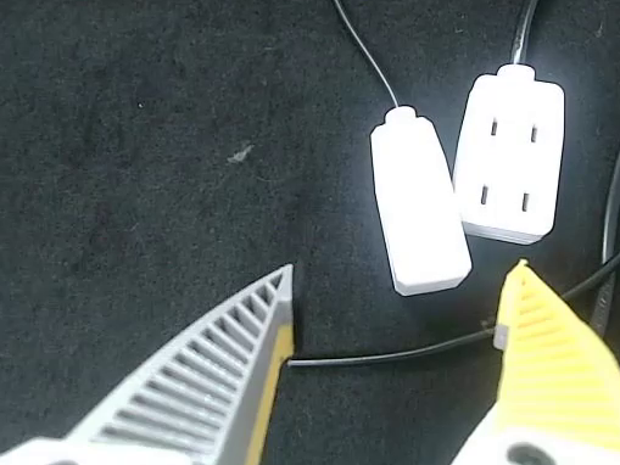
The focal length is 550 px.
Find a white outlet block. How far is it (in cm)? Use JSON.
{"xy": [509, 147], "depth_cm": 16.0}
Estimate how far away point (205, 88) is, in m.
0.191
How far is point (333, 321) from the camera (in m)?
0.170
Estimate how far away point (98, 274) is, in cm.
17.8
